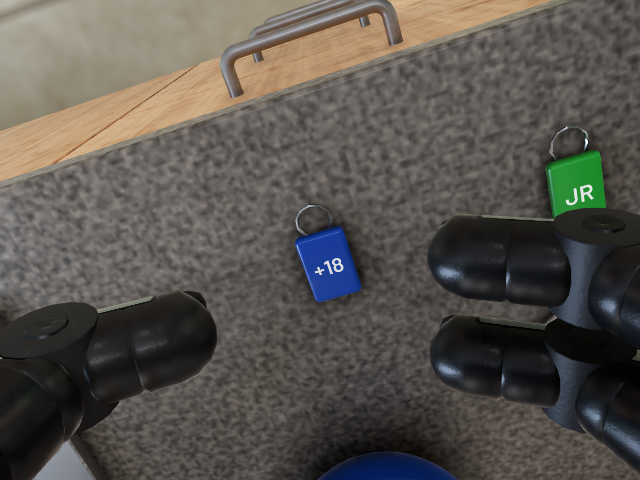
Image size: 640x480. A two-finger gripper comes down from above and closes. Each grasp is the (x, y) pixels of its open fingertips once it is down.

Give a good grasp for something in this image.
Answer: [[289, 273], [368, 250]]

